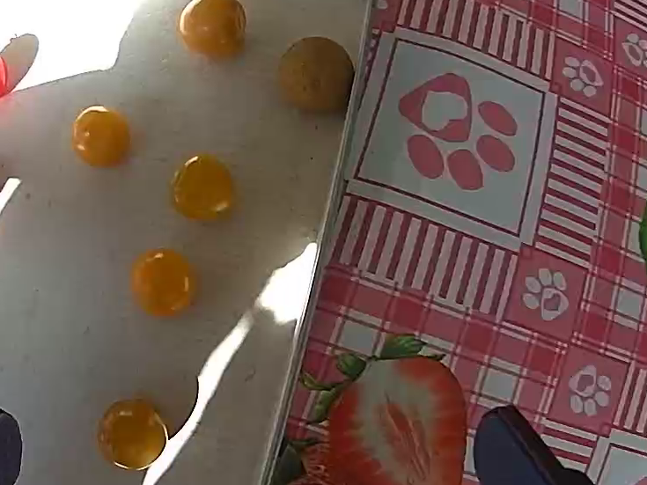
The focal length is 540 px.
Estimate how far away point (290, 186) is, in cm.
18.7
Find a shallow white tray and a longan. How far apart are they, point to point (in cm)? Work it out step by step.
Shallow white tray: at (330, 222), depth ≈ 15.3 cm
Longan: at (314, 74), depth ≈ 17.4 cm
Gap in the image plane ≈ 5.1 cm
Depth gap = 17.4 - 15.3 = 2.1 cm
Total distance = sqrt(gap in the image plane^2 + depth gap^2) = sqrt(5.1^2 + 2.1^2) = 5.5 cm
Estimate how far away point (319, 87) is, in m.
0.17
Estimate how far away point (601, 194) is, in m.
0.18
